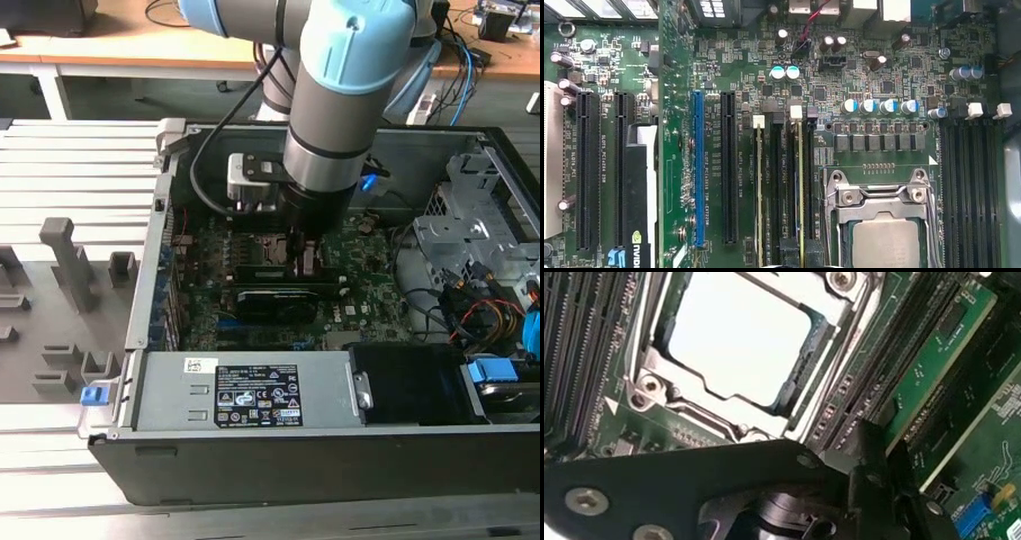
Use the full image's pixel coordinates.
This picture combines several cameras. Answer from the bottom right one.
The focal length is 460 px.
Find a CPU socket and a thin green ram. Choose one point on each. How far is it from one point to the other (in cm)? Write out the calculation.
CPU socket: pixel (745, 322), depth: about 15.8 cm
Thin green ram: pixel (943, 343), depth: about 15.0 cm
Gap in the image plane: about 6.7 cm
Depth gap = 15.8 - 15.0 = 0.8 cm
Straight-line distance = sqrt(gap in the image plane^2 + depth gap^2) = sqrt(6.7^2 + 0.8^2) = 6.7 cm
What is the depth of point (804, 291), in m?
0.15
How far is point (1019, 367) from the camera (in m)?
0.13
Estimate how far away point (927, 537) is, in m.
0.12
